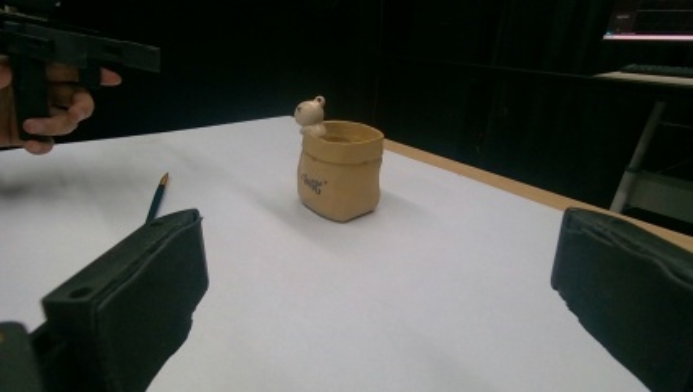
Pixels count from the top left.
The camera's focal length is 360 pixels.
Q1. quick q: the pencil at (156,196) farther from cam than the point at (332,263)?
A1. Yep.

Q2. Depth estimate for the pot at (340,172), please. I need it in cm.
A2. 31.1 cm.

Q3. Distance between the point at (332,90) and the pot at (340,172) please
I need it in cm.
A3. 120.8 cm.

